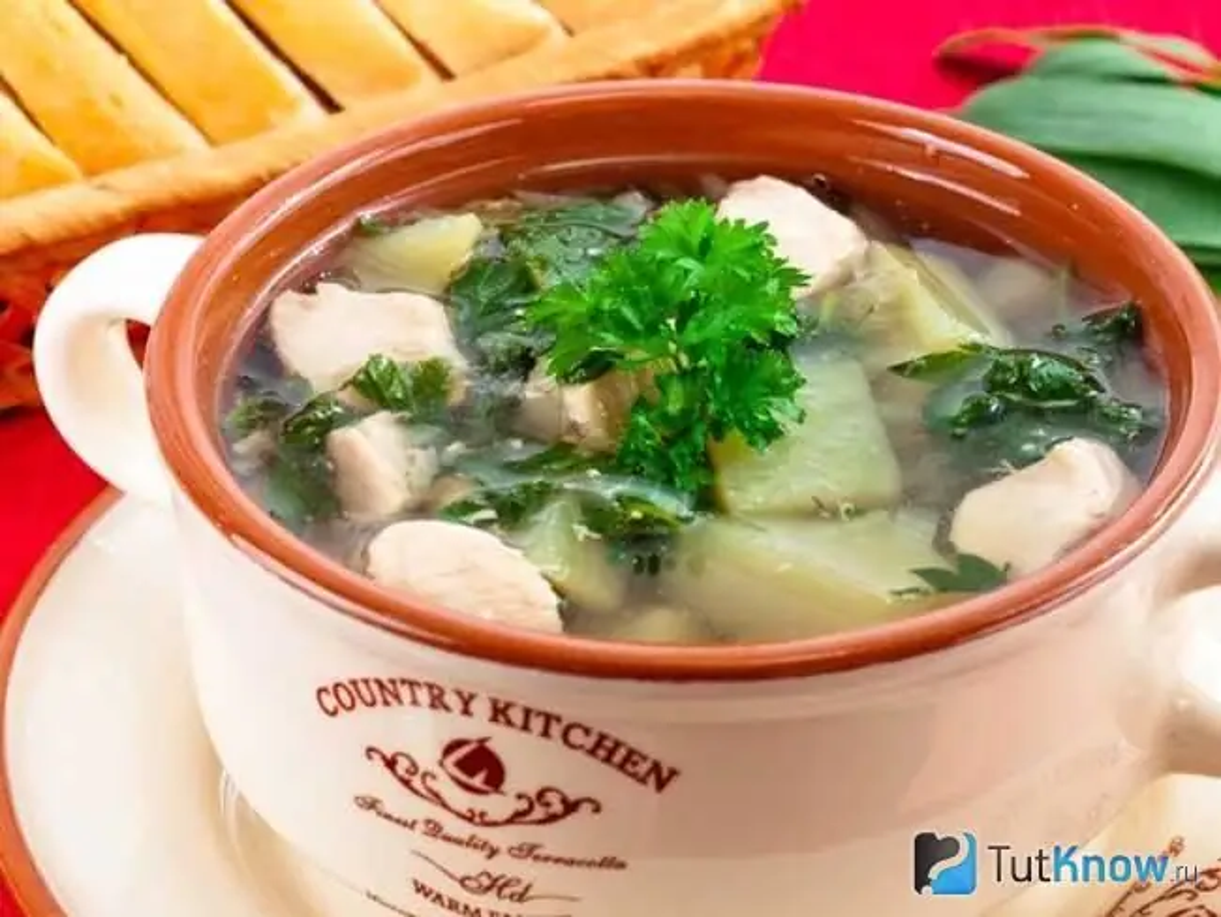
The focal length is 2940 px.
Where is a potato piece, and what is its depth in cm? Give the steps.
Location: (804, 572)
Edge pixels: (662, 583), (943, 564)
Apparent span = √((943 − 662)² + (583 − 564)²) = 282 px
Physical span ≈ 3.1 cm
Distance from the camera = focal length × physical span / apparent span = 2940 × 3.1 / 282 = 32.3 cm
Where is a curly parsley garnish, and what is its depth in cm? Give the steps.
Location: (682, 341)
Edge pixels: (660, 209), (709, 483)
Apparent span = √((709 − 660)² + (483 − 209)²) = 278 px
Physical span ≈ 3.3 cm
Distance from the camera = focal length × physical span / apparent span = 2940 × 3.3 / 278 = 34.9 cm
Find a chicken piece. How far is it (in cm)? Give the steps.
Location: (357, 333)
Edge pixels: (271, 331), (453, 335)
Apparent span = √((453 − 271)² + (335 − 331)²) = 182 px
Physical span ≈ 2.2 cm
Distance from the camera = focal length × physical span / apparent span = 2940 × 2.2 / 182 = 35.5 cm
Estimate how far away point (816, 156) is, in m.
0.379
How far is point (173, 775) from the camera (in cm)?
35.0
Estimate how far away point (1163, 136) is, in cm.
46.4
